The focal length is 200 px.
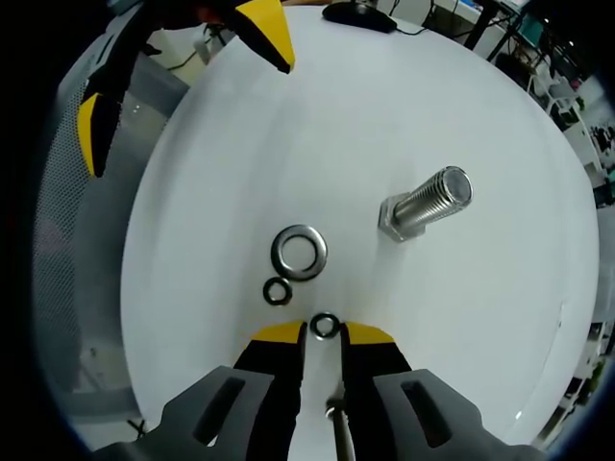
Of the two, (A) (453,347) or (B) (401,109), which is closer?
(A) (453,347)

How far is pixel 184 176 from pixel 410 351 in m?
0.222

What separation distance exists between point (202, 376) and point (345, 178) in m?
0.192

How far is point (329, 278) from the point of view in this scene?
127 millimetres

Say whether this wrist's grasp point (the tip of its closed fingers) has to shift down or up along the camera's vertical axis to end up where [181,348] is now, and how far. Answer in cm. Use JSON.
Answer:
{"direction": "down", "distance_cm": 3.0}

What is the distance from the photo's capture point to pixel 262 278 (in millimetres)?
127

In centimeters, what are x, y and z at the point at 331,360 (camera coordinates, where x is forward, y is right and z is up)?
(11.9, 1.1, -8.5)

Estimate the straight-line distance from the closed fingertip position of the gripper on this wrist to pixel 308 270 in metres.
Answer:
0.040

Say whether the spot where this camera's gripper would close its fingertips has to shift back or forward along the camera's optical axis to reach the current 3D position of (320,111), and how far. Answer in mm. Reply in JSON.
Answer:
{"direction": "forward", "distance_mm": 19}

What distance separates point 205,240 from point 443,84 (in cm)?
29.2

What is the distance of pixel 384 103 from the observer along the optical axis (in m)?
0.146

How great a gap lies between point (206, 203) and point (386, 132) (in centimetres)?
15.0

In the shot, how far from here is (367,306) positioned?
0.124 m

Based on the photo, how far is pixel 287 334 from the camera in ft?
0.283

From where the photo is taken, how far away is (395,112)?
144mm

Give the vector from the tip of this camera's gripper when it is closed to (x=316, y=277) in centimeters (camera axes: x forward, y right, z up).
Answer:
(0.1, -0.3, 3.5)

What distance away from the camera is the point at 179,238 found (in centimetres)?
13.2

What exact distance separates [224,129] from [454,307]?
0.769ft

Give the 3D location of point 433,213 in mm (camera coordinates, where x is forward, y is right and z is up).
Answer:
(82, 55, 10)

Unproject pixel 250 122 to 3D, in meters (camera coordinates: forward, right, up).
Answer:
(0.145, -0.053, 0.093)

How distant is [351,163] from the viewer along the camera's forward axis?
0.137 metres

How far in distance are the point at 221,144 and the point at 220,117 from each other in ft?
0.108

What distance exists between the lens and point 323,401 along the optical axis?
4.47 inches

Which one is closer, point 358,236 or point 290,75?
point 358,236
